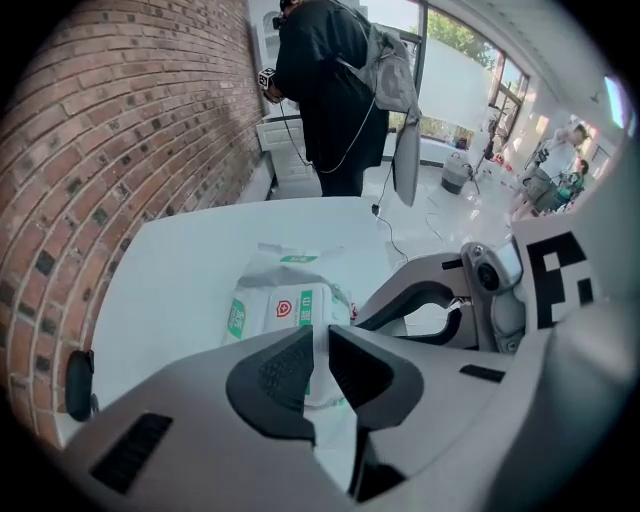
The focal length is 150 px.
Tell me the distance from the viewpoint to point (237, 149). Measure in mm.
879 millimeters

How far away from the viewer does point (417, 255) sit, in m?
1.145 meters

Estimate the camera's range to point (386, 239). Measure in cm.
125.2 centimeters

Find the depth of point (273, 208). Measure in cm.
26.3 centimeters

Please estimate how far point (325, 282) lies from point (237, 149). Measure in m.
1.228 meters

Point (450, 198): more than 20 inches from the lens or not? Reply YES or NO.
YES

